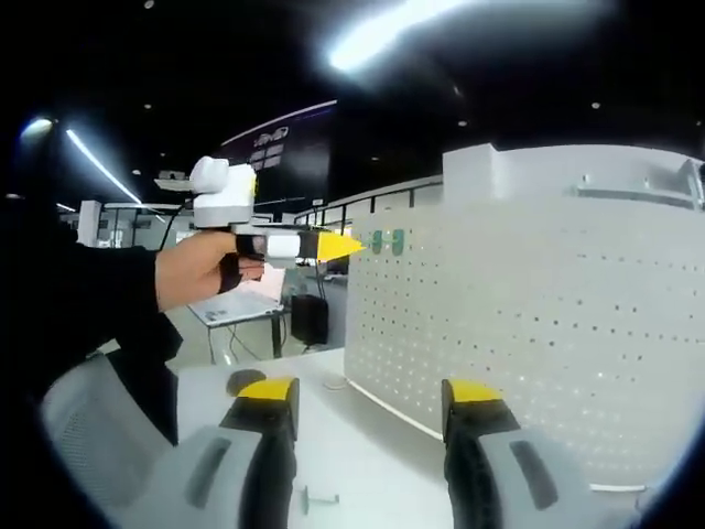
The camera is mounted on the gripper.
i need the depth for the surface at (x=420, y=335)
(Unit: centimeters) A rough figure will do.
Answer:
Approximately 35 centimeters.
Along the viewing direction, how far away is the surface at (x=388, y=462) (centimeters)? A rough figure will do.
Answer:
Approximately 25 centimeters.
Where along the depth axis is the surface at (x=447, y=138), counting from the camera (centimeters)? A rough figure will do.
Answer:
Approximately 253 centimeters.
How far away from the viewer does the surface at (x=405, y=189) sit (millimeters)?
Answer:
Approximately 4162 millimeters.
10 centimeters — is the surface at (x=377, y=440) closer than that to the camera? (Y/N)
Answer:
N.
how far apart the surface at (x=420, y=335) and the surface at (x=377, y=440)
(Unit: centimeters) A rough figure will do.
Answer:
Approximately 19 centimeters.
